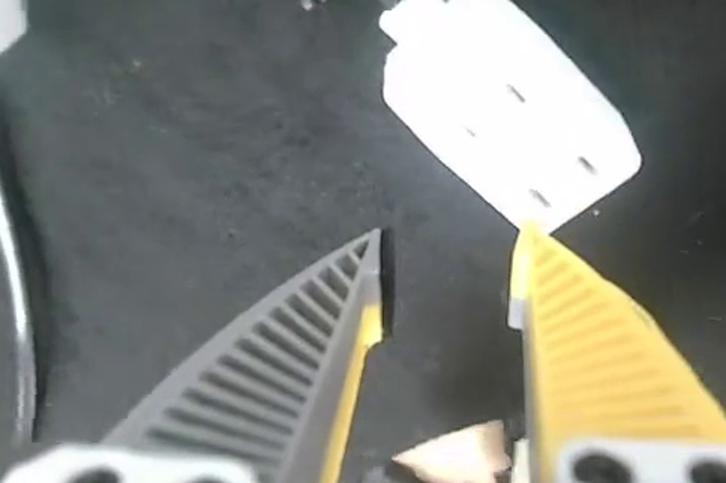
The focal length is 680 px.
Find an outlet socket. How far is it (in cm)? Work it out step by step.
Location: (506, 110)
Endpoints: (402, 0), (592, 204)
Size in pixels = √((592 - 402)² + (204 - 0)²) = 279 px
Actual size ≈ 5.9 cm
Distance from the camera = focal length × actual size / size in pixels = 680 × 5.9 / 279 = 14.4 cm
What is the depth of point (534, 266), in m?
0.111
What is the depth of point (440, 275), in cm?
17.6
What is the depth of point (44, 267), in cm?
17.5
